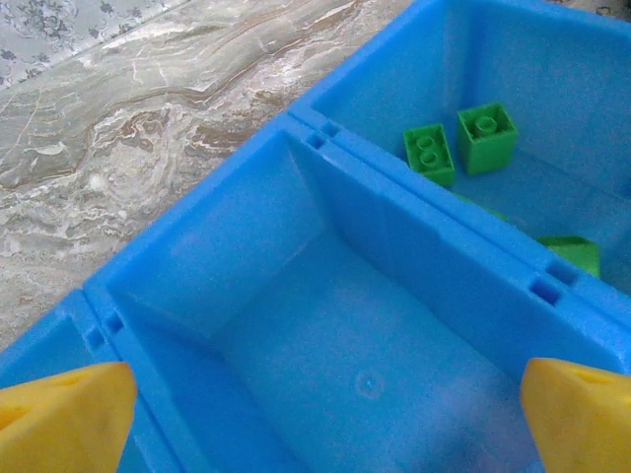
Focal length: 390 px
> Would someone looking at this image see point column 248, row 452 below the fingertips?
yes
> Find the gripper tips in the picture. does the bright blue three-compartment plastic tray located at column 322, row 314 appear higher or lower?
higher
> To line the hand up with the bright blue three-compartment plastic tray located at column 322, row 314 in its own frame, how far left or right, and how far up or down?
left: 0.001 m and down: 0.094 m
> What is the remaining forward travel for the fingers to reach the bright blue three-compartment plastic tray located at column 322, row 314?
0.152 m
